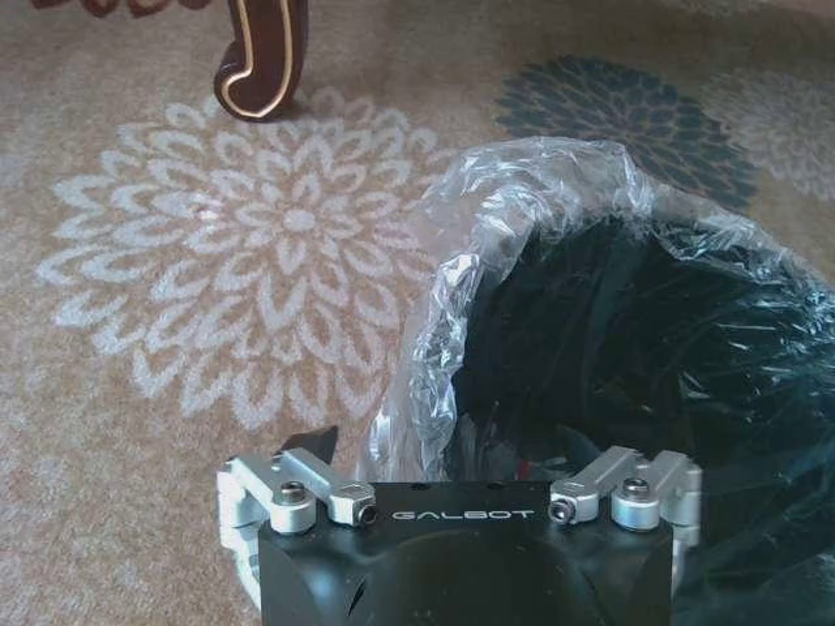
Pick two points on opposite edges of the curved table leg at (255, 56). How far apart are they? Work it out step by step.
Actual size ≈ 8.5 cm
Opposite edges: (226, 51), (302, 65)
Apparent size = √((302 − 226)² + (65 − 51)²) = 77 px
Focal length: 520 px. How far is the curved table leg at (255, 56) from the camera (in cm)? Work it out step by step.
Distance from the camera = focal length × actual size ÷ apparent size = 520 × 8.5 ÷ 77 = 57.4 cm
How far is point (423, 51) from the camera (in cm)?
73.0
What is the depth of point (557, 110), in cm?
71.4
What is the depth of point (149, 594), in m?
0.34
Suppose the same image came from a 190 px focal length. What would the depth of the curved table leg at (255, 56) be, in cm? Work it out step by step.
Distance from the camera = focal length × actual size ÷ apparent size = 190 × 8.5 ÷ 77 = 21.0 cm
